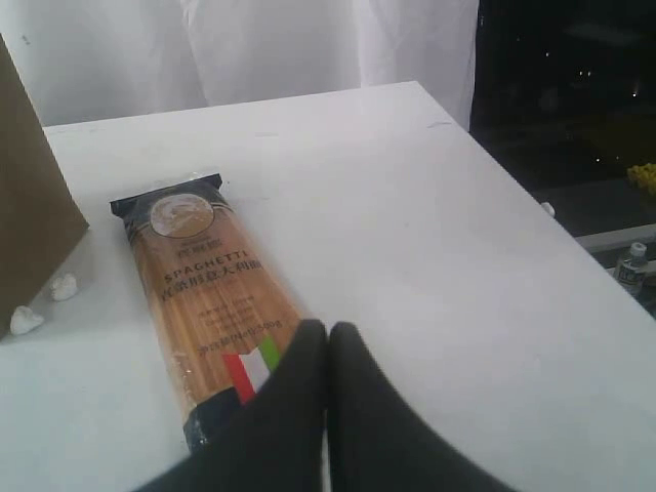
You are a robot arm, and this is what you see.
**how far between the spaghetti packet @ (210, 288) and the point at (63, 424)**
11cm

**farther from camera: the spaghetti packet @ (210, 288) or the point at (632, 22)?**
The point at (632, 22)

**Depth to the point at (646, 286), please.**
113cm

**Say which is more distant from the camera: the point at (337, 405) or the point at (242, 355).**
The point at (242, 355)

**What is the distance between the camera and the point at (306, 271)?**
40cm

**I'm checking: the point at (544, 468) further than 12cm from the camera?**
Yep

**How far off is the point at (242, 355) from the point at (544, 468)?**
17cm

